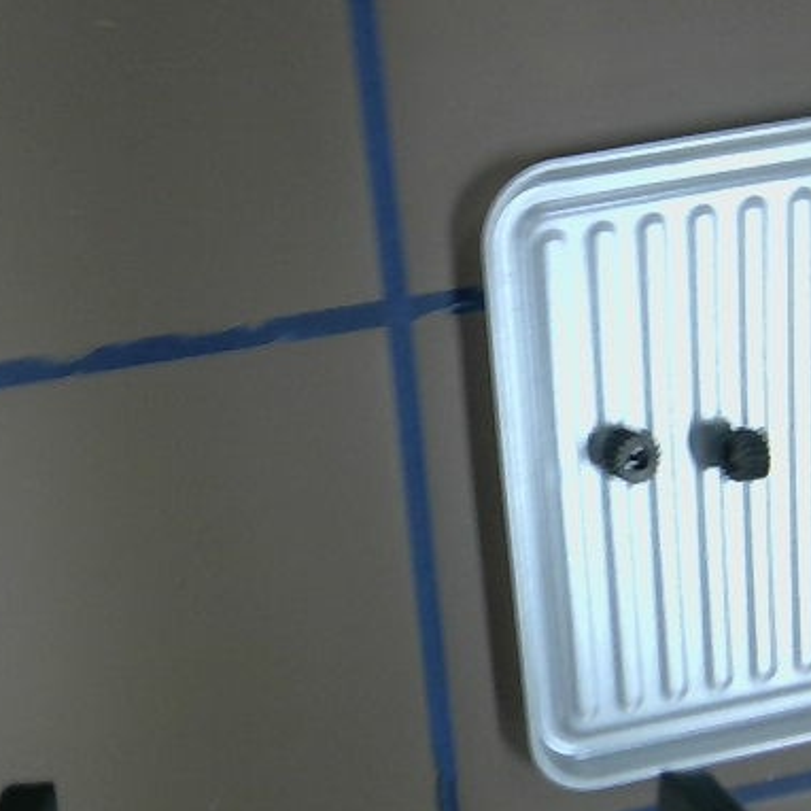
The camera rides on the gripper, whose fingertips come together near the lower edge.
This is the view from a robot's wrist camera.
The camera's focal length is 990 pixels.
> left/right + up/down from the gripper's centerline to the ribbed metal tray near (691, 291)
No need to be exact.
Right 149 mm / up 91 mm.
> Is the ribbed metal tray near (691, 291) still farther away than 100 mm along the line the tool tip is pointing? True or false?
True.
